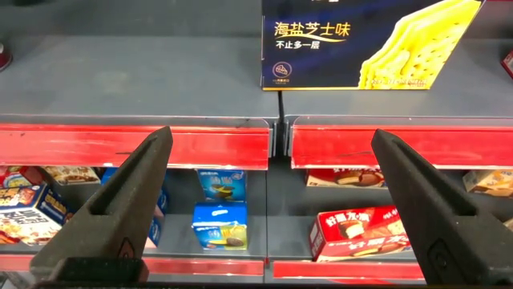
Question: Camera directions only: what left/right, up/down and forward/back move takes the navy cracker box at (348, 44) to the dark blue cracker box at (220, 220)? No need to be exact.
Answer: left 5in, down 9in, forward 10in

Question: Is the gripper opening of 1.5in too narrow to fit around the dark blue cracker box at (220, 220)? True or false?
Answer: true

